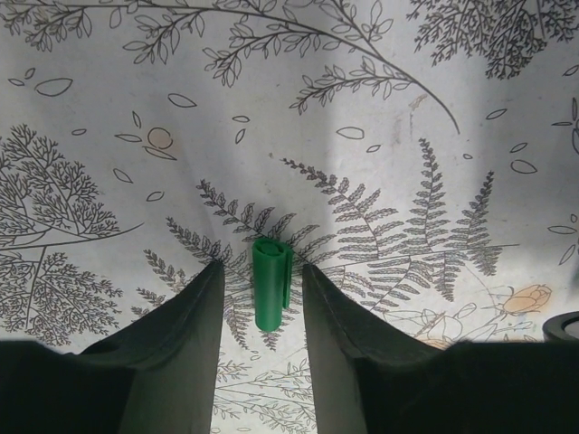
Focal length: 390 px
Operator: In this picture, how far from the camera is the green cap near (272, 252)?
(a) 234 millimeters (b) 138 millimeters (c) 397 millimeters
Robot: b
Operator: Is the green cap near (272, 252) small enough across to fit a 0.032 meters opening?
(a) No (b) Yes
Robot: b
